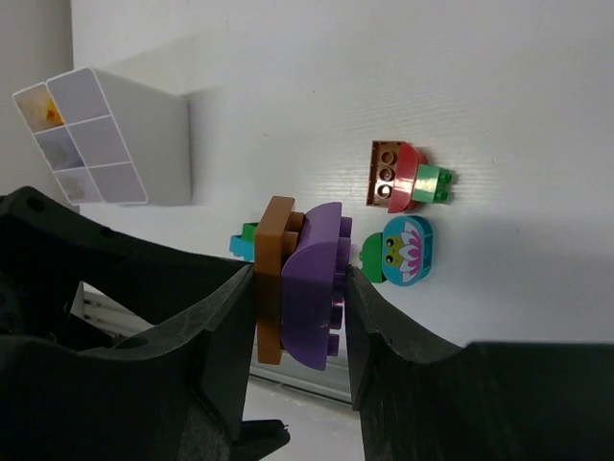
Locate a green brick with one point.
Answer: (436, 182)
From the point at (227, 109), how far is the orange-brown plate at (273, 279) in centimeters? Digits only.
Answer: 39.1
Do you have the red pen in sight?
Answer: no
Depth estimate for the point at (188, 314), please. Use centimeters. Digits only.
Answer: 9.5
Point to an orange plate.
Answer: (384, 173)
